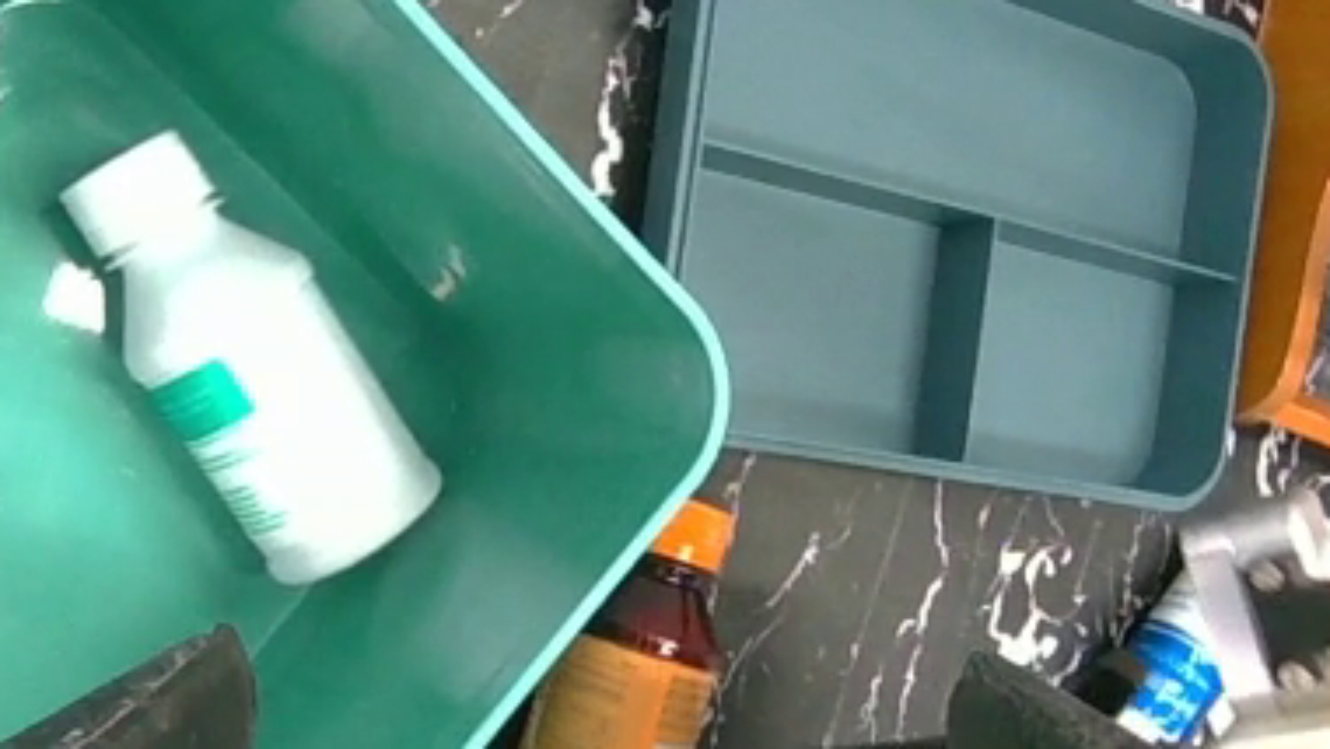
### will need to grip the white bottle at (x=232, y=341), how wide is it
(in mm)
About 42 mm.

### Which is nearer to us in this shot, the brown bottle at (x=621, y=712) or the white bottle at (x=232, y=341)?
Closer: the white bottle

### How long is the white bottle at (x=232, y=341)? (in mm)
It comes to about 99 mm.

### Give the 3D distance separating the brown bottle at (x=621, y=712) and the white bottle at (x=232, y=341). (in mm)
Roughly 129 mm.

